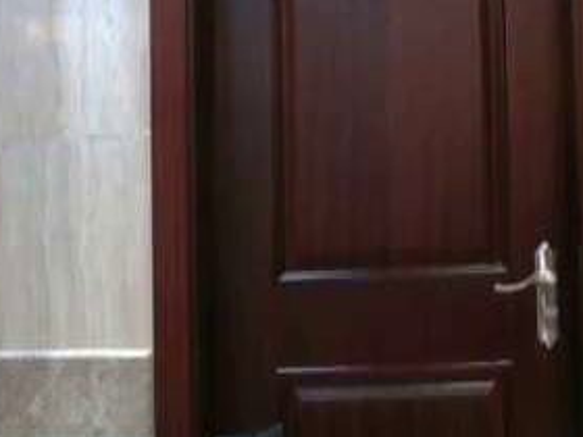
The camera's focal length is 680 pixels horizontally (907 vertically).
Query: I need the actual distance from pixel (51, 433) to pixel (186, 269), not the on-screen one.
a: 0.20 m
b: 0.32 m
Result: b
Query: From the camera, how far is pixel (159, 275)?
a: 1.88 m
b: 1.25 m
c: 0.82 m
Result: b
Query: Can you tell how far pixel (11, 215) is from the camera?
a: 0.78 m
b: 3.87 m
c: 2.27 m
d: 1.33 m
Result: d
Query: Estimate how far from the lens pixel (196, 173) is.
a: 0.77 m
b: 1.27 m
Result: b
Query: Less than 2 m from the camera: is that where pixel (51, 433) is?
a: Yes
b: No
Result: a
